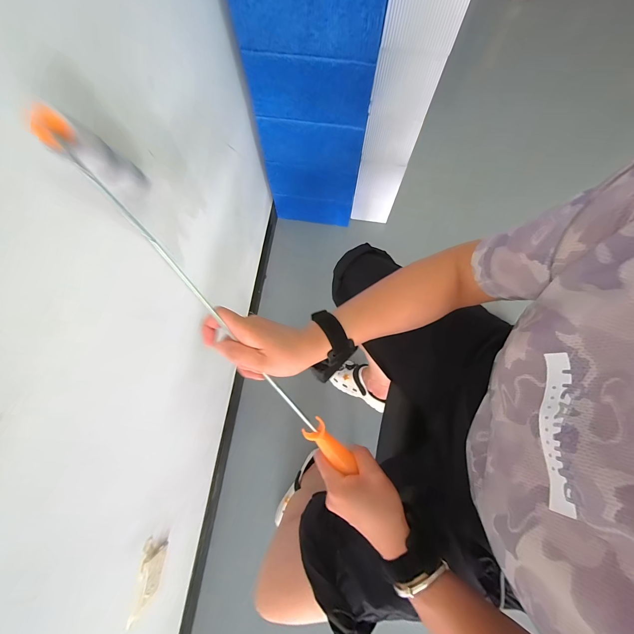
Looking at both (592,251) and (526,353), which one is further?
(526,353)

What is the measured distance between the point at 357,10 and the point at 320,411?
94.0cm

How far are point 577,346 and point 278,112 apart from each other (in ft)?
2.679

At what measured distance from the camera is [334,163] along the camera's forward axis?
0.891m

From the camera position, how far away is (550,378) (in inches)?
9.68

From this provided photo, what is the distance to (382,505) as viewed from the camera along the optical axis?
306 millimetres

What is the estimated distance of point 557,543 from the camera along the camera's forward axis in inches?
7.88

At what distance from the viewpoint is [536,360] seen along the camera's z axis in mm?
262

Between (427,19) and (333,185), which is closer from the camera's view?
(427,19)

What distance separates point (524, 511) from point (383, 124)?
0.886m

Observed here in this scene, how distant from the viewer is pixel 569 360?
233 mm

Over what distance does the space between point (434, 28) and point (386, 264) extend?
1.592 ft

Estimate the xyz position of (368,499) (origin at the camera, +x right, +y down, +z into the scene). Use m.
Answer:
(0.056, 0.200, 0.311)

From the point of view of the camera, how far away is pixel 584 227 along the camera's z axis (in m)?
0.228

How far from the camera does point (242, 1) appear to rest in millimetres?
537

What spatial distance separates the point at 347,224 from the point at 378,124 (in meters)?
0.397

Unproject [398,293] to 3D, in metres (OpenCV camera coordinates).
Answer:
(0.103, -0.029, 0.361)

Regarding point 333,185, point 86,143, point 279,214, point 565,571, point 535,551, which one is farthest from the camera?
point 279,214

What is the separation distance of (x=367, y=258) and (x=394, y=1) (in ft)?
1.597

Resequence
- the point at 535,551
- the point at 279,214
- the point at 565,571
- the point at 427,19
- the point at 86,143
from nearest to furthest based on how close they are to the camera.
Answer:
the point at 565,571 → the point at 535,551 → the point at 86,143 → the point at 427,19 → the point at 279,214

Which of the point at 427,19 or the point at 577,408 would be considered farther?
the point at 427,19

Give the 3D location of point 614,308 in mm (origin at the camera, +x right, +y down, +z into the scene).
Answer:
(214, -6, 205)

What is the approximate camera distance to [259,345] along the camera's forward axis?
0.297 meters
